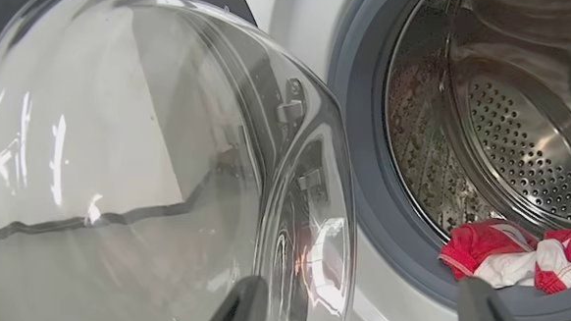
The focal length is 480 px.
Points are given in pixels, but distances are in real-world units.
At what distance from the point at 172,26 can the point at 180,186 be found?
88 millimetres

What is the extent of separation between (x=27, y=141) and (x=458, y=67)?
63.7cm

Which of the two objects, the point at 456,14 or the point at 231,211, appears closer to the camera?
the point at 231,211

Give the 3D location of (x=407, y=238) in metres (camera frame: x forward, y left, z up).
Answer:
(0.494, -0.130, -0.082)

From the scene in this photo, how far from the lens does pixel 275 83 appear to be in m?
0.30

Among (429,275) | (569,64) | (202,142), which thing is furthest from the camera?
(569,64)

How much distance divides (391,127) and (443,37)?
215 mm

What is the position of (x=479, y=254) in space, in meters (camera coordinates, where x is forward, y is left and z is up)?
(0.462, -0.197, -0.095)

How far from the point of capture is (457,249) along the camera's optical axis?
0.47 metres

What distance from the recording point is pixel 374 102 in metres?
0.52

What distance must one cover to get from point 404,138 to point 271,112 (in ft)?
1.29

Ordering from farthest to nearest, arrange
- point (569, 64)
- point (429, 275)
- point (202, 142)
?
point (569, 64) > point (429, 275) > point (202, 142)

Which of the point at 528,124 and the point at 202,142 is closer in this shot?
the point at 202,142

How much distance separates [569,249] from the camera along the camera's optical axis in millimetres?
393

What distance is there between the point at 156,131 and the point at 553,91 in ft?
1.98

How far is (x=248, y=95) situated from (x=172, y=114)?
5.2cm

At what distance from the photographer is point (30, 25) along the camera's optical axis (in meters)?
0.23

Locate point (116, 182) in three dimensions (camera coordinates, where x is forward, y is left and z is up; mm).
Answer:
(232, 77, -11)

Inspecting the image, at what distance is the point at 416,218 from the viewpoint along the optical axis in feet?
1.73

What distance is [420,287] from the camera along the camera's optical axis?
0.47m

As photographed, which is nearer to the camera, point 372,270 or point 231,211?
point 231,211

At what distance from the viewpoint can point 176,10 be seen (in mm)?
278

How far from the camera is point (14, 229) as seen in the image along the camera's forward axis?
0.20 metres
